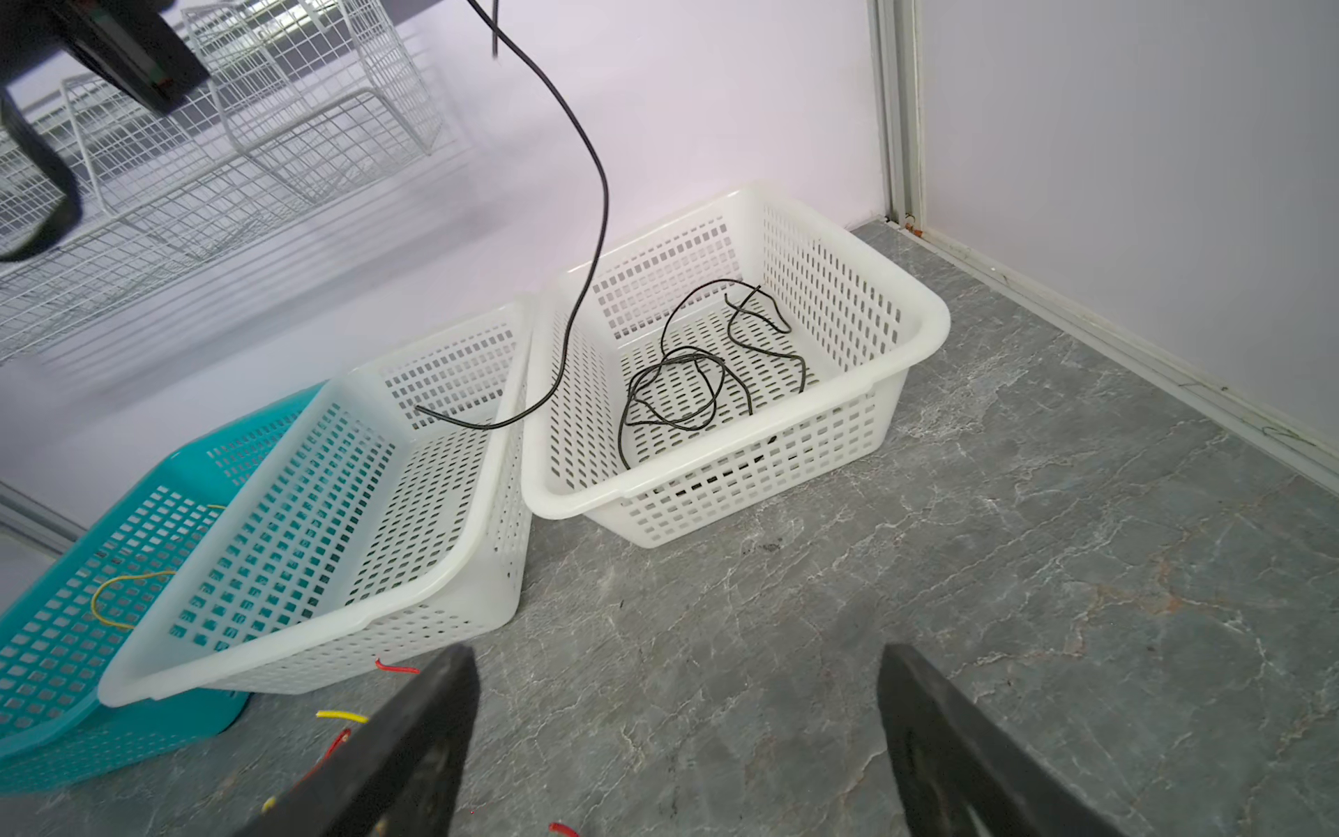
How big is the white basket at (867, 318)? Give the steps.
Actual span ~ 27.7 cm
Edges: (626, 537), (822, 218)
Apparent span = sqrt((822 - 626)**2 + (537 - 218)**2) = 374 px
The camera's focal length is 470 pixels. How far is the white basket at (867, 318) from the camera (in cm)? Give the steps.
Distance = focal length * actual span / apparent span = 470 * 27.7 / 374 = 34.8 cm
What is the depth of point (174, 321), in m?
0.54
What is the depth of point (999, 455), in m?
0.30
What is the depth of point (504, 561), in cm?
32.5
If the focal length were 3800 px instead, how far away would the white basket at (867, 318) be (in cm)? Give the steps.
Distance = focal length * actual span / apparent span = 3800 * 27.7 / 374 = 281.4 cm
